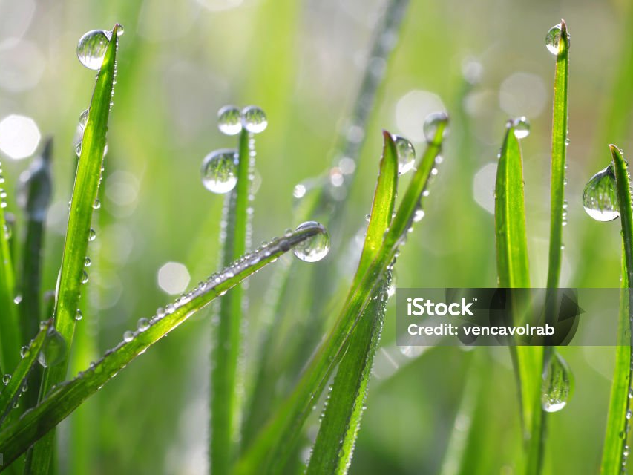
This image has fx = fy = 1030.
**the depth at the glistening water bead located at column 555, row 383 (inches)? Leave out the unit.**
3.4

**Distance of the blade of grass located at column 78, row 231 from the lens (inches)? Leave out the unit.**
3.1

**Could you work out the distance between the blade of grass located at column 78, row 231 and the glistening water bead located at column 555, row 383 (inches)? Leave out the unit.**
1.6

